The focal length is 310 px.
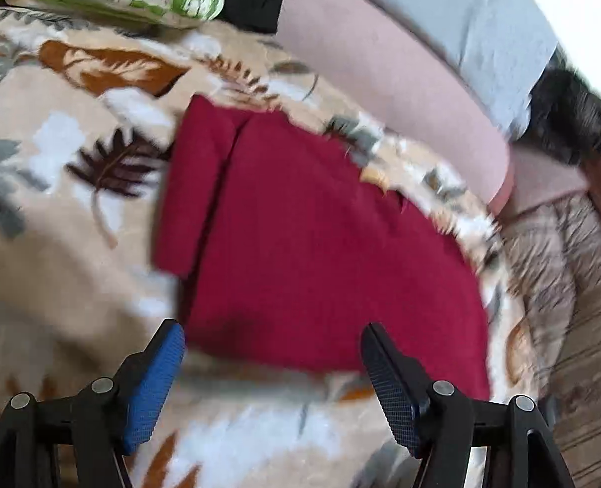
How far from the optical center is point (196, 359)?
154 mm

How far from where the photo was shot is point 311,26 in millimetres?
384

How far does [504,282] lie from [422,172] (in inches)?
12.08

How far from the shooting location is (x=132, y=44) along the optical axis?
24.3 cm

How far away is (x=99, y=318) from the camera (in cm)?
11.9

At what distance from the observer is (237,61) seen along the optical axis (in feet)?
1.226

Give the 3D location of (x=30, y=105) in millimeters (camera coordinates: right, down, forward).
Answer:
(-209, -114, 152)

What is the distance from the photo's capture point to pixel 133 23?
269 mm

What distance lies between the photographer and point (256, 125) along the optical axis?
253 mm

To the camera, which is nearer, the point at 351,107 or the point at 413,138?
the point at 351,107

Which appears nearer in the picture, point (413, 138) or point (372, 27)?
point (372, 27)

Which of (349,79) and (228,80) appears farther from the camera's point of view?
(349,79)

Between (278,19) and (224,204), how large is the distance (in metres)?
0.355

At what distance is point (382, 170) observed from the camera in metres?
0.414

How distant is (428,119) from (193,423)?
571mm

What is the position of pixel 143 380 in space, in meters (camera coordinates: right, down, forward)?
(-0.043, 0.039, 0.072)

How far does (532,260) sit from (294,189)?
0.685 metres

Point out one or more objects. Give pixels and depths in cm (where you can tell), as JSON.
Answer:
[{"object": "beige leaf-print blanket", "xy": [2, 236]}, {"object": "dark red garment", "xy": [304, 245], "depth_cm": 20.3}]
